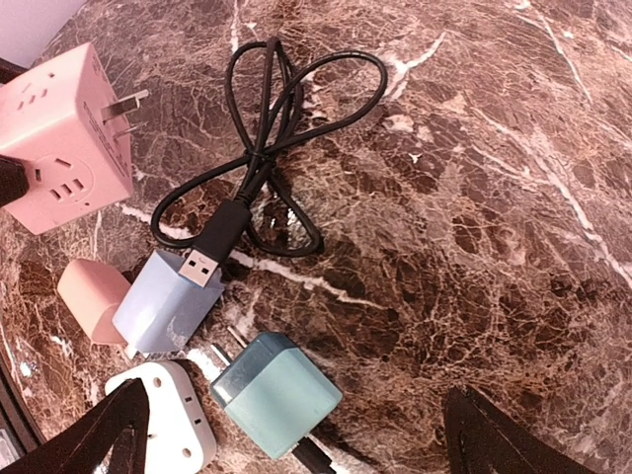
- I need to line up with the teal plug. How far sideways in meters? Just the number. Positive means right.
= -0.014
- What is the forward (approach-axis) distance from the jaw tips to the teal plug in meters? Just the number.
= 0.027
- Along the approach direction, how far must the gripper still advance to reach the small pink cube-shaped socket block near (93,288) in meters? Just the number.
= 0.058
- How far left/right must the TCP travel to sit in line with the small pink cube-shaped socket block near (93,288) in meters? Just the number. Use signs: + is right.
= -0.108
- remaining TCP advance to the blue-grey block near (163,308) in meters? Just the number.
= 0.045
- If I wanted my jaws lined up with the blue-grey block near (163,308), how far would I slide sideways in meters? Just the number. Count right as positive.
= -0.062
